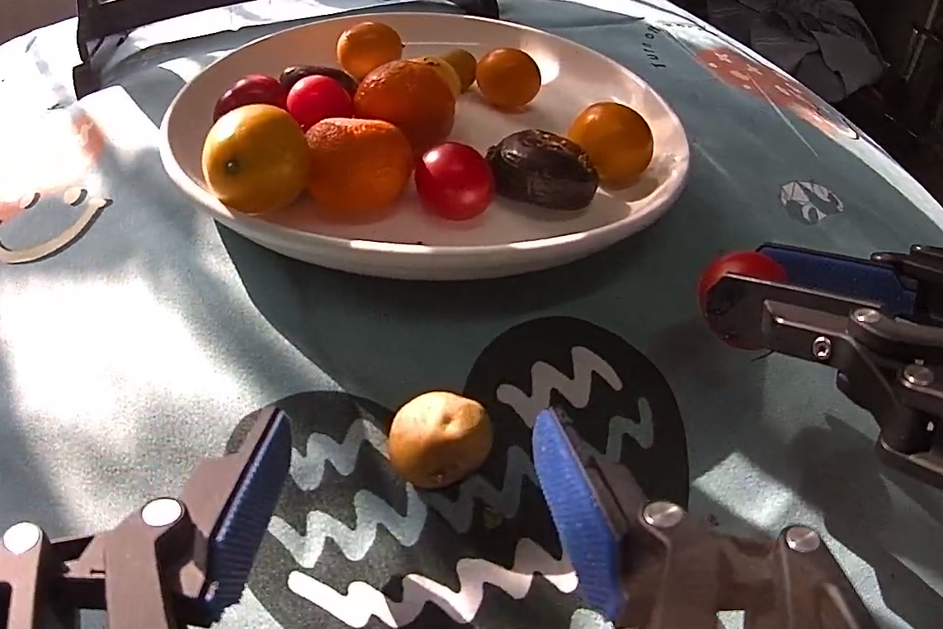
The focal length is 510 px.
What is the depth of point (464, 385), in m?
0.160
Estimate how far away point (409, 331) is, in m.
0.174
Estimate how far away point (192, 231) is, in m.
0.204
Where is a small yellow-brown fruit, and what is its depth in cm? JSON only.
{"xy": [440, 440], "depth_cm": 12.6}
